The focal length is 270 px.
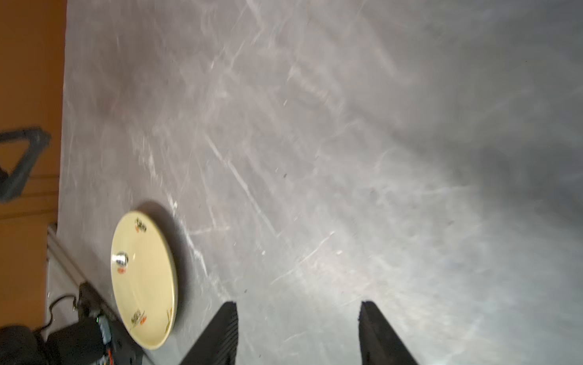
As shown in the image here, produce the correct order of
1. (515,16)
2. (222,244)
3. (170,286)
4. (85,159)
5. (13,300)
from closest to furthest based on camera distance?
1. (515,16)
2. (222,244)
3. (170,286)
4. (85,159)
5. (13,300)

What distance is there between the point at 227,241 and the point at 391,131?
0.180 m

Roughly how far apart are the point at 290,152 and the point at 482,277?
14.4 centimetres

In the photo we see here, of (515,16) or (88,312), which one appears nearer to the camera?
(515,16)

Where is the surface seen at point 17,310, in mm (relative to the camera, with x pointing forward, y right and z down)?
(618, -600, 261)

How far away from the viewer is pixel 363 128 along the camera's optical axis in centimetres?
17.9

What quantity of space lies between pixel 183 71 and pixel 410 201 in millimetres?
262

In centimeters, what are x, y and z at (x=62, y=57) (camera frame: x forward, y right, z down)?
(50.7, -43.9, -22.5)

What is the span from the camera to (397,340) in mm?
75

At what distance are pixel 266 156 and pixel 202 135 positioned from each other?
9.0 centimetres

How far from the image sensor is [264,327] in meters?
0.246

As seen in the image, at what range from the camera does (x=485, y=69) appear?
13.7cm

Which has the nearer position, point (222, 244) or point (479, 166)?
point (479, 166)

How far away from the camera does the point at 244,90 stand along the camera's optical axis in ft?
0.783

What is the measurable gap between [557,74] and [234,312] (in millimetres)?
174

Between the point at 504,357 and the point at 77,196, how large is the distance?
61.3cm

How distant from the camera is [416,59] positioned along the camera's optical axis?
15.6 centimetres

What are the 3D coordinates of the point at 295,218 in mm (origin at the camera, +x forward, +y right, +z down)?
(218, 3, 27)

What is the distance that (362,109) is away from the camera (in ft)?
0.584

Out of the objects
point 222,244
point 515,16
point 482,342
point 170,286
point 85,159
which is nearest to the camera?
point 515,16

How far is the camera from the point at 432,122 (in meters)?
0.154

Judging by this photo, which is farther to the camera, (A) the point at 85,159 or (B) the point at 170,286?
(A) the point at 85,159

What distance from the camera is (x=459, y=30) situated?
0.142m
